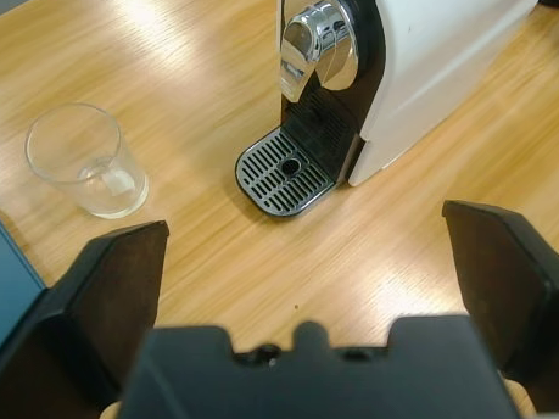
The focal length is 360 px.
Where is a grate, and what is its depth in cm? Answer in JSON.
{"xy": [279, 176], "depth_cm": 35.6}
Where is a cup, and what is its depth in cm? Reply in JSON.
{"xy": [78, 151], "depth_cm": 33.4}
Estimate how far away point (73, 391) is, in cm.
7.9
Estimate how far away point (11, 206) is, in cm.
34.7
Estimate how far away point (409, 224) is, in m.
0.381
